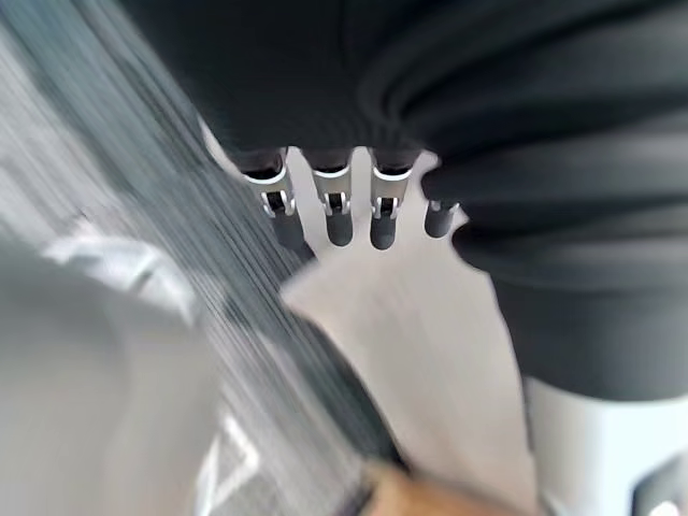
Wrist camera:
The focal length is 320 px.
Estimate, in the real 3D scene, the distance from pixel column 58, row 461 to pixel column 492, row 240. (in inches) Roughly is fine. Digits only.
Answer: 9
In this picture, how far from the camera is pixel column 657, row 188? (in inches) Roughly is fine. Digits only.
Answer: 2
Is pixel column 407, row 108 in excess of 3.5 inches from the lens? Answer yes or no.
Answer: no
